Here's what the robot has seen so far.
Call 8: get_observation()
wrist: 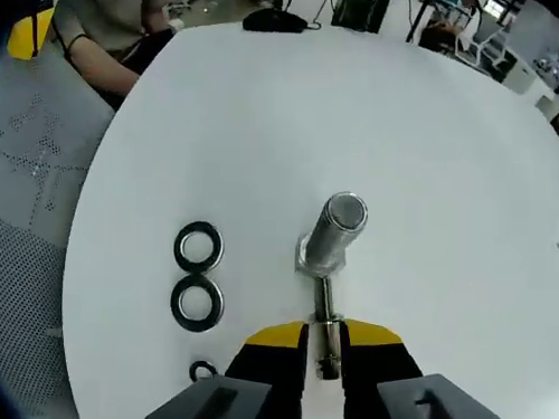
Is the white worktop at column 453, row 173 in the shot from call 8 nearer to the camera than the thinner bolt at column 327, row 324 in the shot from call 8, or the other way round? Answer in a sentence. The thinner bolt is the nearer one.
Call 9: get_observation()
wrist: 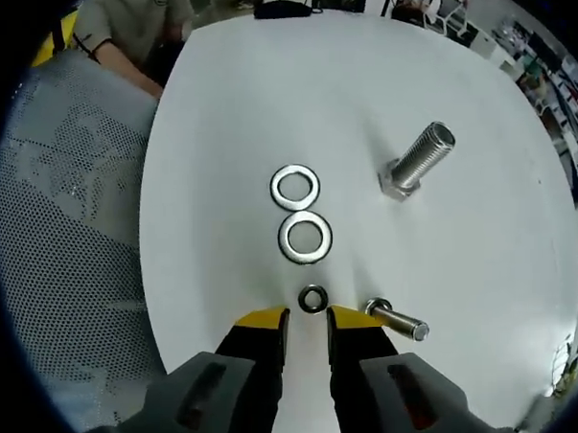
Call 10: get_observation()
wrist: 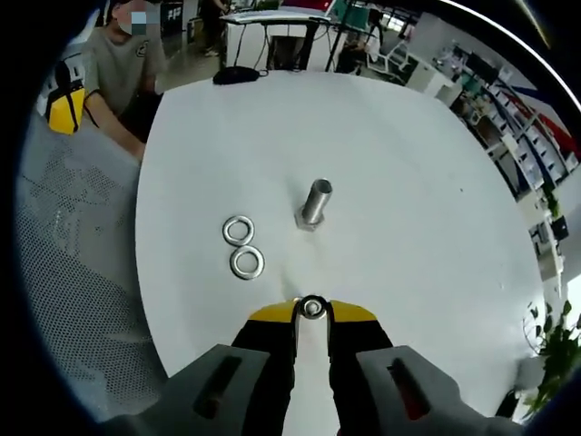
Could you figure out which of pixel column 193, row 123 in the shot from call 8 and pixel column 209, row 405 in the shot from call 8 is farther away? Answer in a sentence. Pixel column 193, row 123 in the shot from call 8 is more distant.
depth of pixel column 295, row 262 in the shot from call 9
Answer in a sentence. The camera is 0.129 metres from pixel column 295, row 262 in the shot from call 9.
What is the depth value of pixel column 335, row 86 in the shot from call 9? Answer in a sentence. It's roughly 0.174 metres from the lens.
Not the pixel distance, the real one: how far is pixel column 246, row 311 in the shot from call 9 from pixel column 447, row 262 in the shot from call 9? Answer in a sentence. I'd say 0.156 metres.
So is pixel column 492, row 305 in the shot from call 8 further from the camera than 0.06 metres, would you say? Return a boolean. true
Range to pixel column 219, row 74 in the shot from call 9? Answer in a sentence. The camera is 0.188 metres from pixel column 219, row 74 in the shot from call 9.
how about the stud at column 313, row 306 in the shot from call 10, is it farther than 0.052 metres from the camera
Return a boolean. true
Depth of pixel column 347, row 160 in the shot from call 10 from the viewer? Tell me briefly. Looks like 0.280 metres.
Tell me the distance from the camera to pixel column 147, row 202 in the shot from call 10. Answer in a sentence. It's 0.187 metres away.
